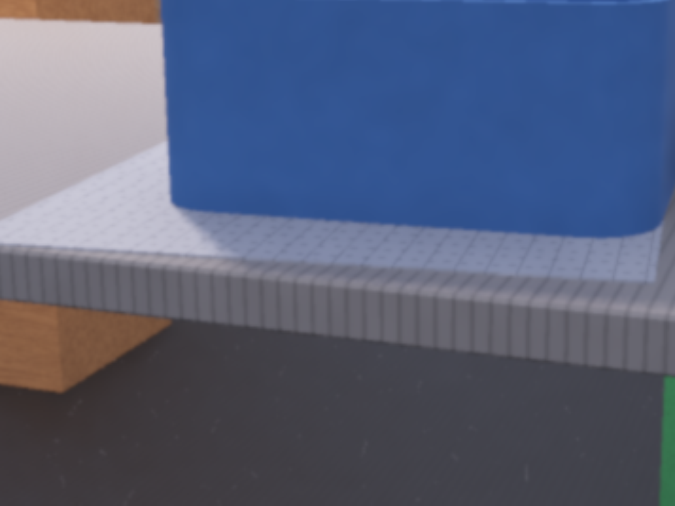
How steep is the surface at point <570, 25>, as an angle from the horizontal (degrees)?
90
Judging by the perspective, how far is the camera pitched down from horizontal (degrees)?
16
